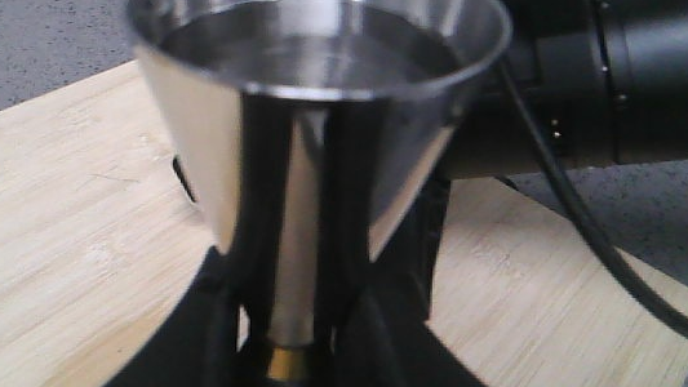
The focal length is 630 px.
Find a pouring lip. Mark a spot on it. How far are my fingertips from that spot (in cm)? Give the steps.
Where the fingertips would meet: pixel (291, 293), depth ≈ 11.6 cm
Pouring lip: pixel (405, 90), depth ≈ 6.3 cm
Forward = object depth - fingertip depth = 6.3 - 11.6 = -5.3 cm
Right of the fingertips ≈ 1.1 cm
Down from the fingertips ≈ -3.5 cm
Distance = sqrt(forward^2 + right^2 + down^2) = sqrt((-5.3)^2 + 1.1^2 + (-3.5)^2) = 6.4 cm
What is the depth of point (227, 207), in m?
0.079
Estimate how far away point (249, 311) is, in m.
0.091
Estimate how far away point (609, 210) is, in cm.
30.2
